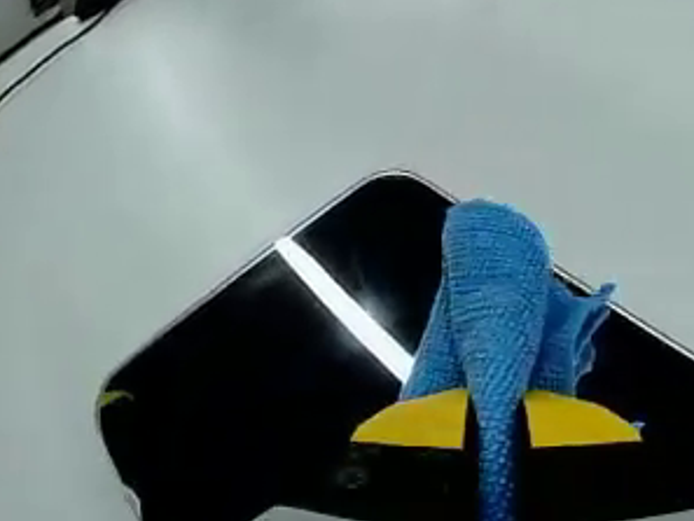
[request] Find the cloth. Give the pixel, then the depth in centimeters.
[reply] (494, 307), 11.1 centimeters
